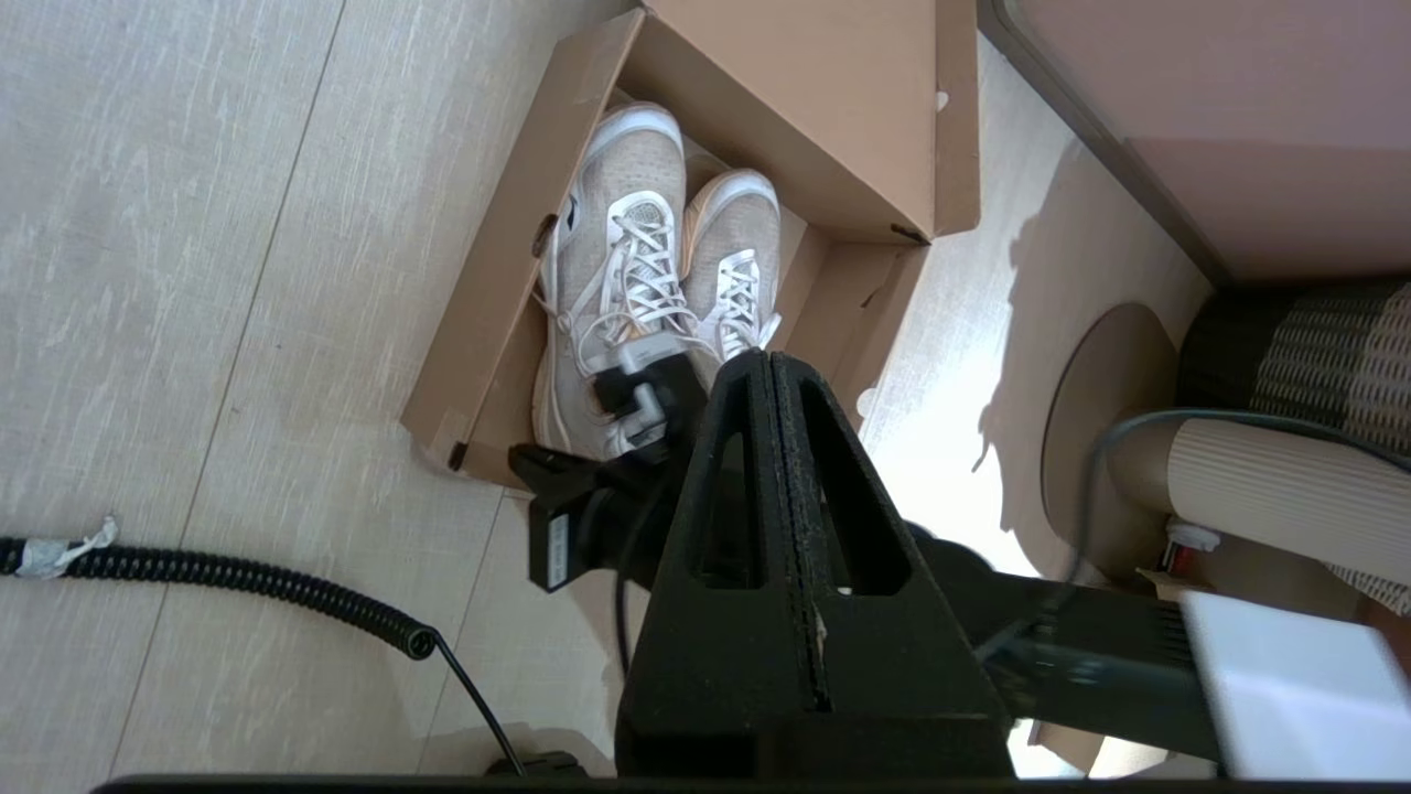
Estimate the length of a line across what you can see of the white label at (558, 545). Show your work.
Actual size: about 3.5 cm
Edge pixels: (558, 516), (558, 586)
Size in pixels = 586 - 516 = 70 px
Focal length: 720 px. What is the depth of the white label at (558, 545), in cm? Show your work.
Depth = focal length * actual size / size in pixels = 720 * 3.5 / 70 = 36.0 cm
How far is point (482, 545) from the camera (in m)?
0.556
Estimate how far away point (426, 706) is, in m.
0.556
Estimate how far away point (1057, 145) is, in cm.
89.7
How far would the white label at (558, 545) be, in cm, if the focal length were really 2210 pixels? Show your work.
Depth = focal length * actual size / size in pixels = 2210 * 3.5 / 70 = 110.5 cm
